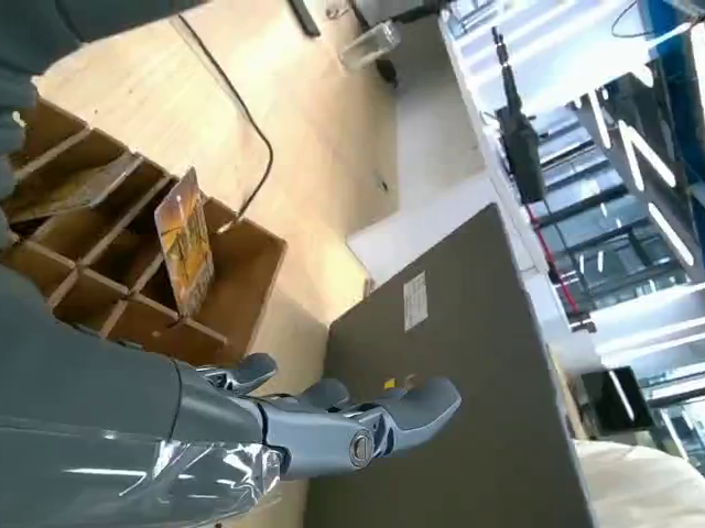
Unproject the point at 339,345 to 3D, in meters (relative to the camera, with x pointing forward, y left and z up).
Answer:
(0.534, 0.015, -0.092)

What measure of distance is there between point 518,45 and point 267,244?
2.083 m

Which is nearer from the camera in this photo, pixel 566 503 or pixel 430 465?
pixel 566 503

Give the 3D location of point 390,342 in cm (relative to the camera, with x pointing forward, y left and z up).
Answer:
(46.8, -3.6, -7.7)

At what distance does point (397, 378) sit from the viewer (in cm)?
42.6

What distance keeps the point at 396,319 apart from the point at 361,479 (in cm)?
15.9

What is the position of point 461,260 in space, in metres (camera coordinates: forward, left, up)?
(0.456, -0.101, 0.004)

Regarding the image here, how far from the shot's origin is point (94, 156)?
9.64 inches

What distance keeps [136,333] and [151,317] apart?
0.056 feet

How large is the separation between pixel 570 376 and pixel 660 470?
235.9 centimetres

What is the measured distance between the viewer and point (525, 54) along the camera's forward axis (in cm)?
204.2

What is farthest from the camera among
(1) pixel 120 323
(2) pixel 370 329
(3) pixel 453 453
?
(2) pixel 370 329

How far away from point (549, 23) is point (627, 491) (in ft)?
6.140

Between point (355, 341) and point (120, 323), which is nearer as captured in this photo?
point (120, 323)

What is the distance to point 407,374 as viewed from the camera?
42.0 cm

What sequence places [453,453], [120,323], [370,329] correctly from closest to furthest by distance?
[120,323]
[453,453]
[370,329]

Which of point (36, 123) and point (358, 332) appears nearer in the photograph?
point (36, 123)

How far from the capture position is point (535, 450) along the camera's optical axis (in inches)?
11.22

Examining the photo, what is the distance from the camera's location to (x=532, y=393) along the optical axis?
1.018 ft

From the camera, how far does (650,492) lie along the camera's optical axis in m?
0.708

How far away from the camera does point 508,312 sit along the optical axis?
37.0cm

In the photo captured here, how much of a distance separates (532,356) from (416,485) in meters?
0.121

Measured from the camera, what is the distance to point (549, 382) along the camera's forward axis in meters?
0.306
